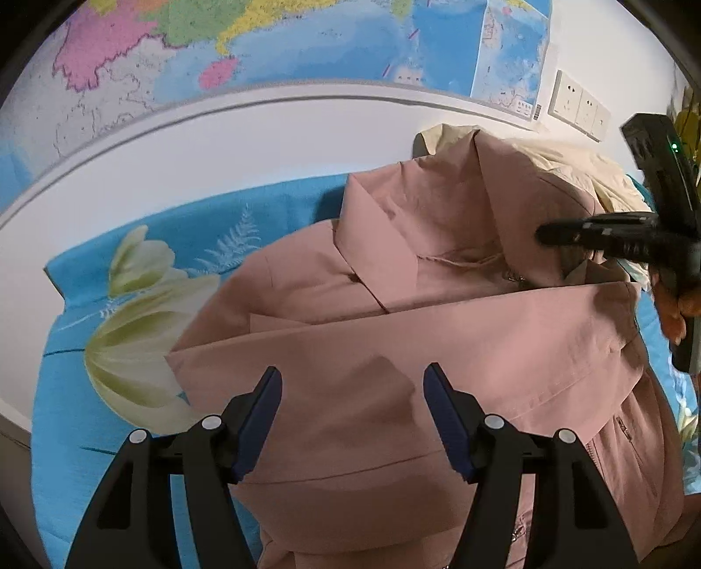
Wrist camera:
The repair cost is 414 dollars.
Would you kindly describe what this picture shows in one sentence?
A pink garment lies partly folded on a blue cloth with a pale floral print, with black grippers around it, a hand at the right edge, and a colourful map on the white wall behind.
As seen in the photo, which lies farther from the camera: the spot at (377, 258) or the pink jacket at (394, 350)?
The spot at (377, 258).
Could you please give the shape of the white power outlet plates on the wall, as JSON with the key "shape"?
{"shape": "rectangular"}
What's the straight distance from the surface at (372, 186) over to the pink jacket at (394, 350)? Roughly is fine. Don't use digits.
Seventeen centimetres.
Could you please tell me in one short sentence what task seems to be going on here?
A pink garment seems to be being folded.
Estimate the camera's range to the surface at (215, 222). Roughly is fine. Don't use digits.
Twenty-six centimetres.
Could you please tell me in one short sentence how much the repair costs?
The repair costs 414 dollars.
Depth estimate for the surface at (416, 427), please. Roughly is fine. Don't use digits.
Twelve centimetres.
